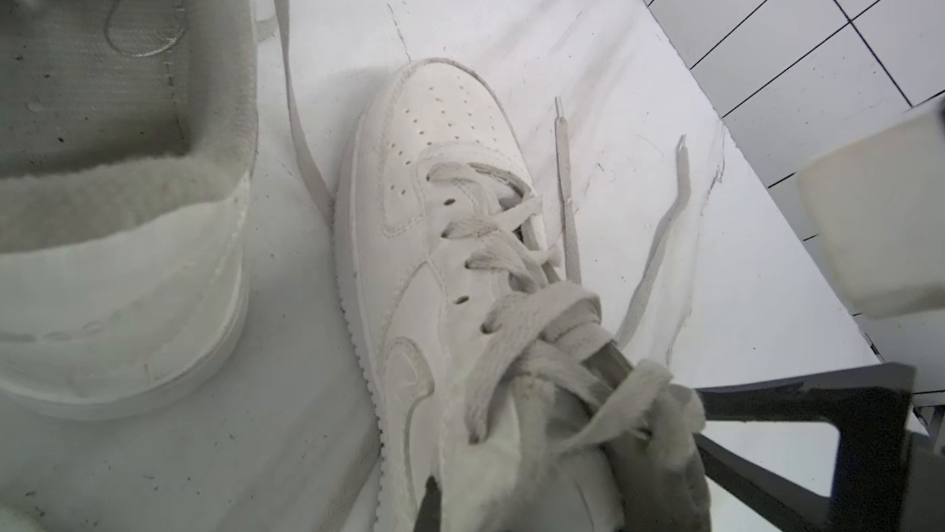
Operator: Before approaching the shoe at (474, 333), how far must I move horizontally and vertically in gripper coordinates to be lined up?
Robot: It's 0.6 centimeters right and 2.1 centimeters up.
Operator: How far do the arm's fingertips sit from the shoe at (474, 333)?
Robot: Looks like 3.7 centimeters.
